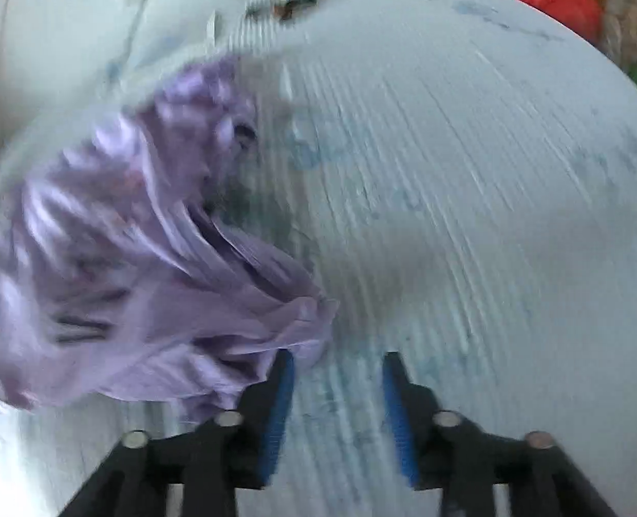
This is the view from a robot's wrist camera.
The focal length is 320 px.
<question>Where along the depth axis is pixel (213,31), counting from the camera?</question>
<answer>About 403 millimetres.</answer>
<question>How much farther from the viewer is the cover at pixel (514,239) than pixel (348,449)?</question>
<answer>About 32 millimetres.</answer>
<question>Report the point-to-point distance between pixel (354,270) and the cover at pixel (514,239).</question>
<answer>About 120 millimetres.</answer>
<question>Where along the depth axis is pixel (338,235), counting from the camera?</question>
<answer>About 218 millimetres.</answer>
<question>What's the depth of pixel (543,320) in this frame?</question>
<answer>About 170 millimetres.</answer>
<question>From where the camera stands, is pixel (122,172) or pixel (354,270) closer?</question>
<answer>Pixel (354,270).</answer>
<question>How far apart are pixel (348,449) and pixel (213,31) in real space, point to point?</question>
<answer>About 583 millimetres.</answer>
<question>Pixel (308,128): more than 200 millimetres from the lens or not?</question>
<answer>Yes.</answer>
